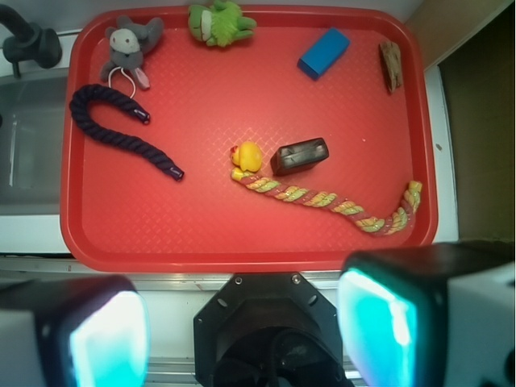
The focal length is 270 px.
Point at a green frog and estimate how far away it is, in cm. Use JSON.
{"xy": [218, 21], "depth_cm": 28.5}
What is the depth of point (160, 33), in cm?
29.5
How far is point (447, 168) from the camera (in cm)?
31.4
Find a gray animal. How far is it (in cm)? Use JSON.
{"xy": [126, 48], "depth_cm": 27.7}
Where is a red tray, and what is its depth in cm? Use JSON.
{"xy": [202, 234], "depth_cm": 29.4}
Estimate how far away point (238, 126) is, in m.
0.304
